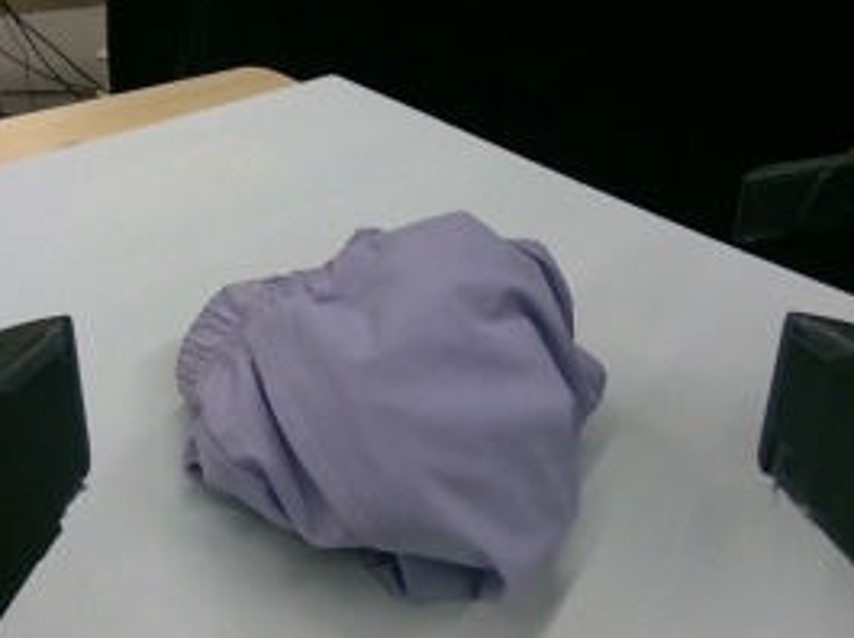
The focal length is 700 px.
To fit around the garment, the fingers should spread fifteen centimetres.
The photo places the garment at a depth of twenty-one centimetres.
